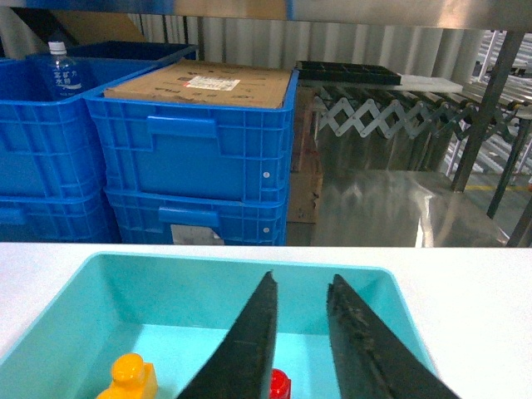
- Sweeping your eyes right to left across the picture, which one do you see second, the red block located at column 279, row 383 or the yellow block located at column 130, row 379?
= the yellow block
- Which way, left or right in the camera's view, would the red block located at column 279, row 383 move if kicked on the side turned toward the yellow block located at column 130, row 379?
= right
